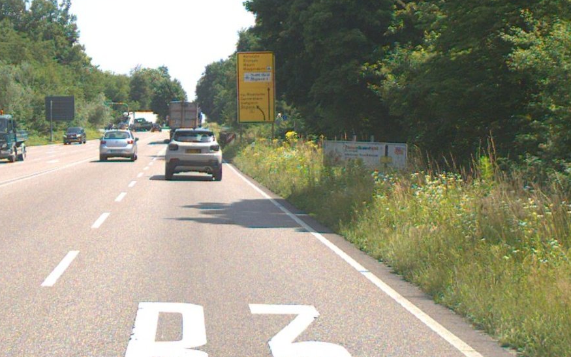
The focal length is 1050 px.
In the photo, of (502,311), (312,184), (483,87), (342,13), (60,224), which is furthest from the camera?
(342,13)

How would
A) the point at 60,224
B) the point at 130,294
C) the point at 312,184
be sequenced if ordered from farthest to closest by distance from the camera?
the point at 312,184, the point at 60,224, the point at 130,294

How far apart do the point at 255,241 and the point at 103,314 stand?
583 centimetres

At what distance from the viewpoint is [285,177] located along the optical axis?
25899mm

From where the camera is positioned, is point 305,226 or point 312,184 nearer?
point 305,226

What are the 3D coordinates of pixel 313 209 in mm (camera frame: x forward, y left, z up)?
(20358, -534, -562)

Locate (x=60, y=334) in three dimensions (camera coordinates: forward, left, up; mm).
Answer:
(7877, 1693, -1116)

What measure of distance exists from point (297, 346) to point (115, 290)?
2885 millimetres

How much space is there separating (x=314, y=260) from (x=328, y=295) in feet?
8.14

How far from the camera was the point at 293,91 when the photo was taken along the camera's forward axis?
2233 inches

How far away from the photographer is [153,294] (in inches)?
390

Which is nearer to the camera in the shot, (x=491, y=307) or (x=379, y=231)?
(x=491, y=307)

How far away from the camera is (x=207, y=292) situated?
9.93 meters

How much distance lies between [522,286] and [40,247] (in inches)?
262

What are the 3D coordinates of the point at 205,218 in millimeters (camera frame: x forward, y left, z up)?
(17975, 1357, -653)

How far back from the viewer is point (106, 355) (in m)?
7.19

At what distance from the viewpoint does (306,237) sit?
49.7 feet

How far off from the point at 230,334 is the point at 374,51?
142 ft

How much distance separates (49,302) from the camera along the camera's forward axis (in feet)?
30.1

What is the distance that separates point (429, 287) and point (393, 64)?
3412cm

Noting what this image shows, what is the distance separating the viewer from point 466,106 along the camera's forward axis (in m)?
36.4

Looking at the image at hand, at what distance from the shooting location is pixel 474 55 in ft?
125

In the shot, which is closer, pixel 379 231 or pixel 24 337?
pixel 24 337
